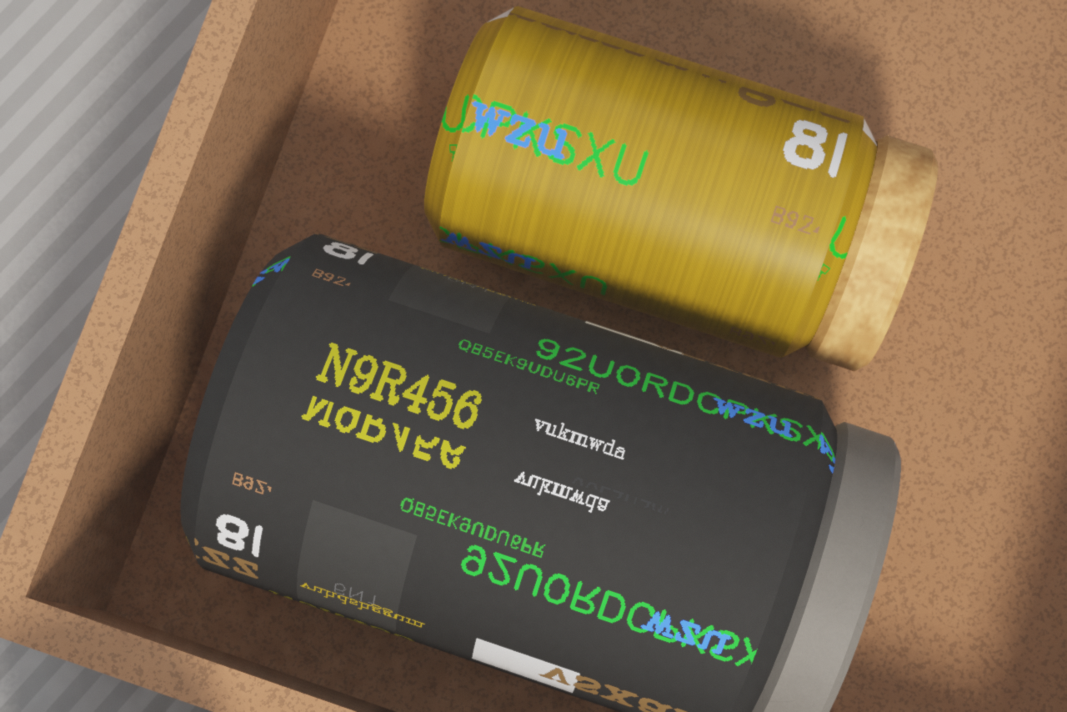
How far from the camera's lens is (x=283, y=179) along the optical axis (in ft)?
1.527

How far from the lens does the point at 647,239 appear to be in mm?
406

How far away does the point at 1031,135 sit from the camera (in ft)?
1.534

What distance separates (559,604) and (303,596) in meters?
0.062

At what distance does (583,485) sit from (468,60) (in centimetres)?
11.0

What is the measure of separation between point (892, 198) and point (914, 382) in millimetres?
69

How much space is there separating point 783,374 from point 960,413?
47mm

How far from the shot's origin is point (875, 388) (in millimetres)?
455

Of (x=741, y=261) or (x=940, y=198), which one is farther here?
(x=940, y=198)

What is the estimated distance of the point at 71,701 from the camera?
17.44 inches

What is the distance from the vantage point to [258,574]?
0.390 m

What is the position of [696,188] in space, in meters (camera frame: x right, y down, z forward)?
(0.037, -0.038, 0.401)

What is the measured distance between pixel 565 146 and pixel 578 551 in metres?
0.097

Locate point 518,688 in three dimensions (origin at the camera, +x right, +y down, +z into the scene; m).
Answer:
(-0.004, 0.084, 0.441)

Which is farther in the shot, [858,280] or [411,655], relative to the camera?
[411,655]

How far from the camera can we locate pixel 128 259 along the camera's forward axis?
15.25 inches

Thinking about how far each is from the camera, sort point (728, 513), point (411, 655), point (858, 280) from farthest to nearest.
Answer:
point (411, 655) > point (858, 280) > point (728, 513)

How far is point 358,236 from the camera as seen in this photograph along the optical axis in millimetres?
462

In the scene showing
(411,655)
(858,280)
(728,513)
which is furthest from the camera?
(411,655)

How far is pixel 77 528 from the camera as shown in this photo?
395 millimetres

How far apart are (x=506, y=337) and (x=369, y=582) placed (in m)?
0.061

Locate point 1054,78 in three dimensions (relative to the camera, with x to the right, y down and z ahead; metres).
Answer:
(0.140, -0.075, 0.471)

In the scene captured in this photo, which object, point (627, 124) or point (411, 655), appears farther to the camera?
point (411, 655)
